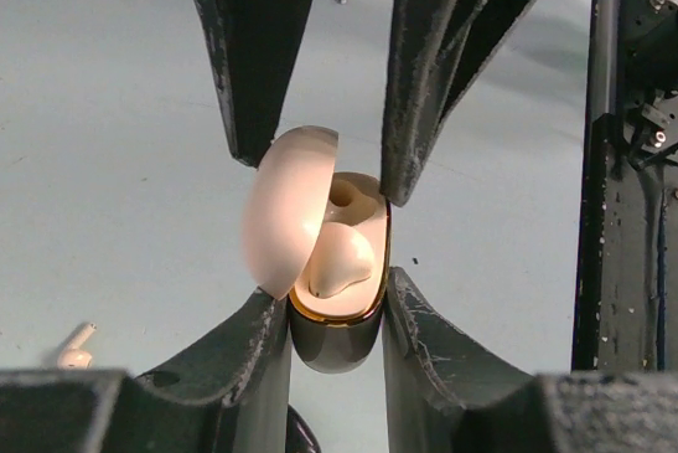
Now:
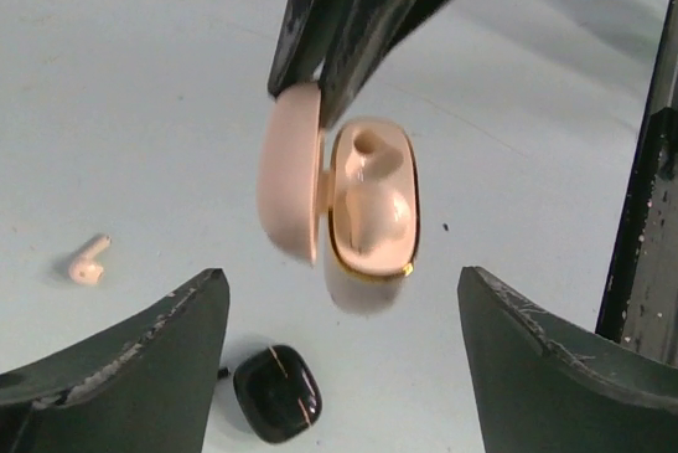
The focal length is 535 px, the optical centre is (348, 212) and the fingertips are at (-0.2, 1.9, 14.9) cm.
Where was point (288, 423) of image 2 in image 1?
out of view
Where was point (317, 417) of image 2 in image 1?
out of view
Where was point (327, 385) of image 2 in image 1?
[326, 436]
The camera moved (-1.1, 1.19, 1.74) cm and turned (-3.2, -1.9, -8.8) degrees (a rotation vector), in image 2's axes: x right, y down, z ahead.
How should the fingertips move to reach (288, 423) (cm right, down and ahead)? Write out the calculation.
In image 1: out of view, so can't triangulate
Depth by eye: about 30.7 cm
Right of the camera = (x - centre x) * depth / focal length = (288 - 348) * 30.7 / 535 = -3.4 cm
Down from the camera = (y - centre y) * depth / focal length = (423 - 212) * 30.7 / 535 = 12.1 cm
Offset = (right, down, depth) - fingertips = (-3.4, 12.1, 30.7) - (-0.2, 1.9, 14.9) = (-3.2, 10.2, 15.8) cm
Between the fingers? no
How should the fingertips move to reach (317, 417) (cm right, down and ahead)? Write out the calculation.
In image 1: out of view, so can't triangulate
Depth by eye: about 31.6 cm
Right of the camera = (x - centre x) * depth / focal length = (317 - 348) * 31.6 / 535 = -1.8 cm
Down from the camera = (y - centre y) * depth / focal length = (417 - 212) * 31.6 / 535 = 12.1 cm
Offset = (right, down, depth) - fingertips = (-1.8, 12.1, 31.6) - (-0.2, 1.9, 14.9) = (-1.6, 10.2, 16.7) cm
Between the fingers? no
